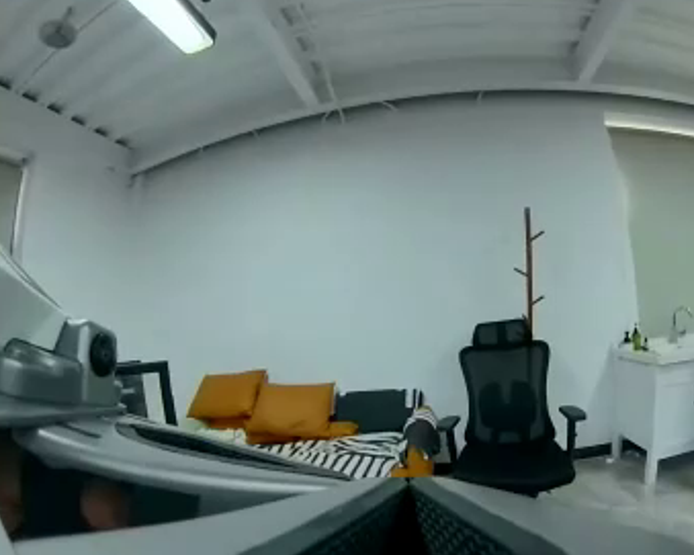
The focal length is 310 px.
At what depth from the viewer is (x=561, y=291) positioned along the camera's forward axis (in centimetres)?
172.1

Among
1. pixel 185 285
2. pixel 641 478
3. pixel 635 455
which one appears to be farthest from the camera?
pixel 185 285

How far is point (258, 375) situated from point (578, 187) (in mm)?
2628

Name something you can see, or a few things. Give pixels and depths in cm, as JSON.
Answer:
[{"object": "coat stand", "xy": [527, 273], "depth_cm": 175.5}, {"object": "white cabinet", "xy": [688, 388], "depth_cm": 98.6}]

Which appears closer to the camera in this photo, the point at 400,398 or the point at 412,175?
the point at 400,398

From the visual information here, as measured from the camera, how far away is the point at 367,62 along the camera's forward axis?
6.748ft

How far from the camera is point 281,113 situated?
2.384 meters

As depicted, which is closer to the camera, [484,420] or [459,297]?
[484,420]

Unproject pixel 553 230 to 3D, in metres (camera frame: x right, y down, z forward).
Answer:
(1.365, -0.361, 1.794)

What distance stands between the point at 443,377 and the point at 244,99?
2653mm

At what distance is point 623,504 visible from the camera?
3.177ft

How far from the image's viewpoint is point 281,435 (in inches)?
70.10

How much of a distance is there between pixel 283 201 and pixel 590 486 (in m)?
2.899

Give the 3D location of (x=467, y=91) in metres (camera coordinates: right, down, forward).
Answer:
(0.807, -1.379, 1.999)

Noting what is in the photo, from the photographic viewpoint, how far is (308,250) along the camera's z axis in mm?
2282

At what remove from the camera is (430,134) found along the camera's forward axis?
2.135m

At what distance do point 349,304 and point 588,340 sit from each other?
5.461 feet

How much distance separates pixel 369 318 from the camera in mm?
2083
